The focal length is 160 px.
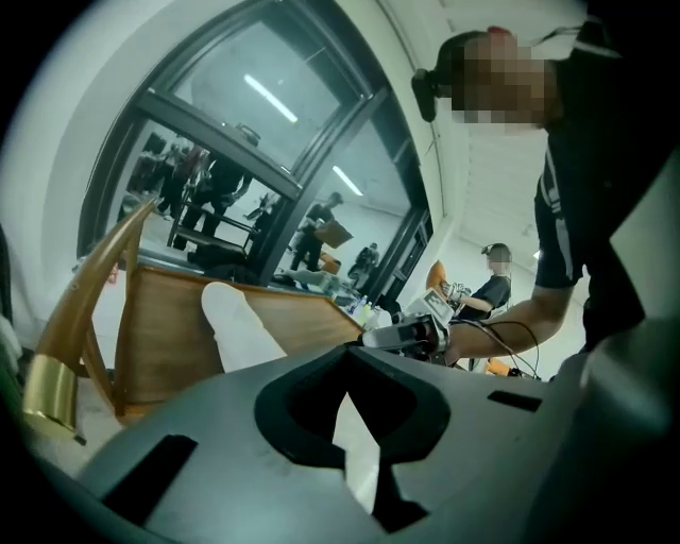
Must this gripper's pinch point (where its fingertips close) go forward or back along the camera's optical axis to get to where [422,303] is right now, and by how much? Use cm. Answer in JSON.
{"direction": "forward", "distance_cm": 14.2}

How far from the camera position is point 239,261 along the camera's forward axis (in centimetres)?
85.2

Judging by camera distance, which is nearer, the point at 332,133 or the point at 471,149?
the point at 332,133

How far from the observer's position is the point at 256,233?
0.881 meters

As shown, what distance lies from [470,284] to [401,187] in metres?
2.598

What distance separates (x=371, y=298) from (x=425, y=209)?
150.9cm

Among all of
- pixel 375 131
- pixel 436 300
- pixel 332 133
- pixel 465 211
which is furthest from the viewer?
pixel 465 211

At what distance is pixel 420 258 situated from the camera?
2.816 m

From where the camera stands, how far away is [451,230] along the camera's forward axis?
2.734m

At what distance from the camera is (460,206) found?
2.432 meters

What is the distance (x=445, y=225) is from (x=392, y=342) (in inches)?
128.67

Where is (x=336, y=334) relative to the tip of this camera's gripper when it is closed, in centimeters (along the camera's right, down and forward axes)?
(-2.7, 14.4, 35.8)

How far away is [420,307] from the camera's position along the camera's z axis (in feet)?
0.834

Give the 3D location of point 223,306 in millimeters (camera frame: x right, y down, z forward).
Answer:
(-210, 66, 242)

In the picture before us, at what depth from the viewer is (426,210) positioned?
83.37 inches

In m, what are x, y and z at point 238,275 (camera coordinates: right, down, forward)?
(-0.498, 0.030, 0.690)

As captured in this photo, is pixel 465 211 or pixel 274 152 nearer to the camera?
pixel 274 152

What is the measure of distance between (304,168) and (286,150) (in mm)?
157

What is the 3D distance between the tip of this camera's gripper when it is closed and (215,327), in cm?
23.5

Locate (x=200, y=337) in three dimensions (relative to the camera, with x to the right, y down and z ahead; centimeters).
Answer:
(-22.7, 10.9, 19.5)

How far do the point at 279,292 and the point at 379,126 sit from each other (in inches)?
64.28

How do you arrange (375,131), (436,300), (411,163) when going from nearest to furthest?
(436,300), (375,131), (411,163)

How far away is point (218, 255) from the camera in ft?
2.505

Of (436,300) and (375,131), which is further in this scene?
(375,131)

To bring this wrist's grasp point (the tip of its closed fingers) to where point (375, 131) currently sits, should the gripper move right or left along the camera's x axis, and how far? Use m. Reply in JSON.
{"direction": "right", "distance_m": 0.300}

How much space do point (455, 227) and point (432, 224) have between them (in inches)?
42.28

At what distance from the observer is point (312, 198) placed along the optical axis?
0.825 m
